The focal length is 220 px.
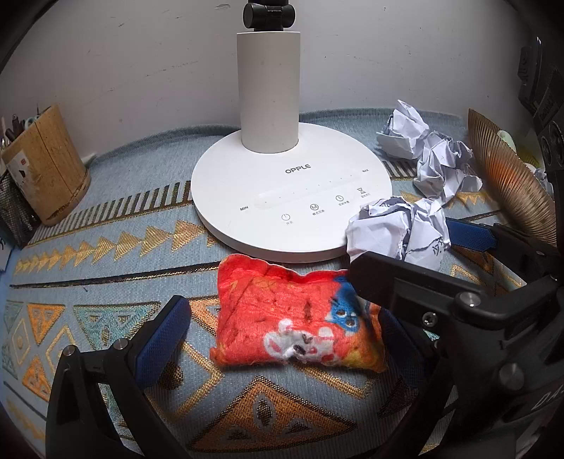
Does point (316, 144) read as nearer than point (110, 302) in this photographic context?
No

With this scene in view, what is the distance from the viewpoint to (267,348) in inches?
3.16

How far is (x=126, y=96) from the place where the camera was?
0.155 metres

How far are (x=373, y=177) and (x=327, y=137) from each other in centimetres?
6.3

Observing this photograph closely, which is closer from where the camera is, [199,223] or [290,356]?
[290,356]

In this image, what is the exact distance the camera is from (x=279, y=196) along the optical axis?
0.139 metres

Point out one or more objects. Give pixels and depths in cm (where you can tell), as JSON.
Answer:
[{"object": "wooden pen holder", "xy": [46, 166]}, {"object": "red-orange plush pouch", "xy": [296, 314], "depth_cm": 8.7}]

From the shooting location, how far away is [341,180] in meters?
0.150

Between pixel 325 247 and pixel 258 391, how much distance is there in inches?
3.27

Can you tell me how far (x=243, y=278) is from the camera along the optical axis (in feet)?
0.337

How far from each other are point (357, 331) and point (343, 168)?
0.398 feet

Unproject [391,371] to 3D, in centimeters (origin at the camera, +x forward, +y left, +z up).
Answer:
(8.8, -5.9, -7.3)

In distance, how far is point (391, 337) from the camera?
0.263ft

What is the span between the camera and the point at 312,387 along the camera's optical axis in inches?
3.42

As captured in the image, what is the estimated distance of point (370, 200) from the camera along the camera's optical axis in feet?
0.453

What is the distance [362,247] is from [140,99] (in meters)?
0.252

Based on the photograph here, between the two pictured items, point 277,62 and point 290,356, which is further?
point 277,62

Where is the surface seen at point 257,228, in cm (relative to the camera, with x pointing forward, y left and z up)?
(12.4, 1.3, 0.4)
